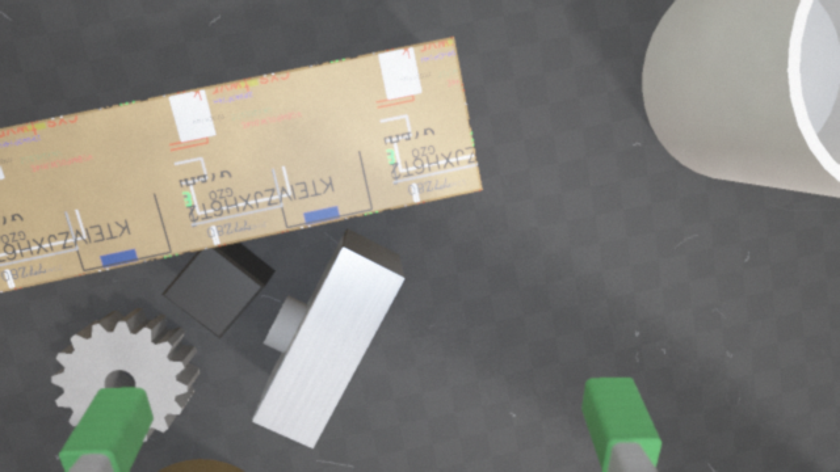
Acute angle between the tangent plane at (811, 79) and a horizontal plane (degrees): 0
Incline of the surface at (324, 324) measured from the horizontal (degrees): 0
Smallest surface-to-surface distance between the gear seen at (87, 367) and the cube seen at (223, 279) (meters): 0.017
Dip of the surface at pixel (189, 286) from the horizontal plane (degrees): 0
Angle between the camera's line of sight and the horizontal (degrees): 79
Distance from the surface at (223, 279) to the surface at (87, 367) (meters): 0.066
